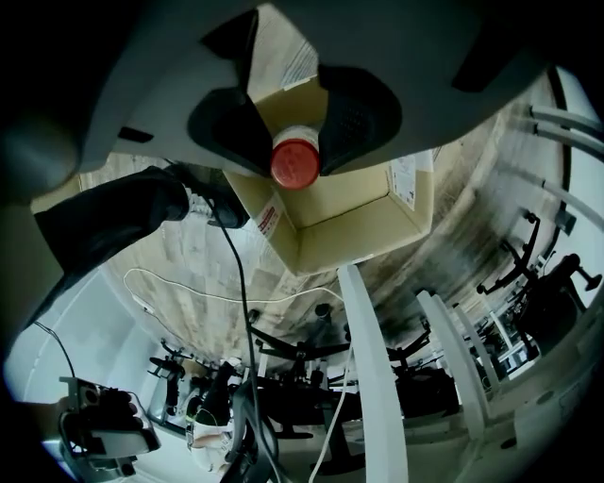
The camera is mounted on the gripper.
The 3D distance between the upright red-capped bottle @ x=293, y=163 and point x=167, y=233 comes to 0.596 meters.
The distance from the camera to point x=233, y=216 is 0.335 meters.
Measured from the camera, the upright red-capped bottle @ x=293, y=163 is 0.090 meters away.
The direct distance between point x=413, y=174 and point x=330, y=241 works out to 0.211 meters.
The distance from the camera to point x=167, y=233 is 0.423 meters.
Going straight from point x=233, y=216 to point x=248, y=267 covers 0.223 meters.
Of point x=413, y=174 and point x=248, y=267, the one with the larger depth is point x=248, y=267.
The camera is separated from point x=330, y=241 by 0.309 meters.
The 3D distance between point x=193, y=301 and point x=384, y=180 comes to 1.010 meters.
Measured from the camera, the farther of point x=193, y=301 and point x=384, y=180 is point x=193, y=301.
